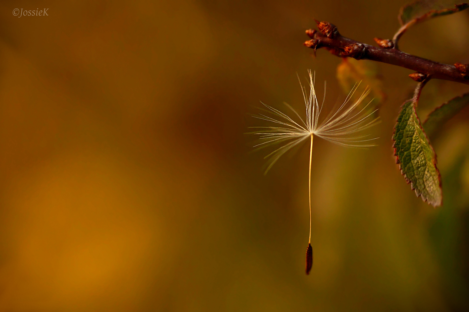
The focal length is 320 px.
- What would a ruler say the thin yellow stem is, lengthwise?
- About 1.0 cm
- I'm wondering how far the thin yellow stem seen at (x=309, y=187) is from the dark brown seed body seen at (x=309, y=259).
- About 0.6 cm
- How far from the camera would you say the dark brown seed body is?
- About 2.8 cm
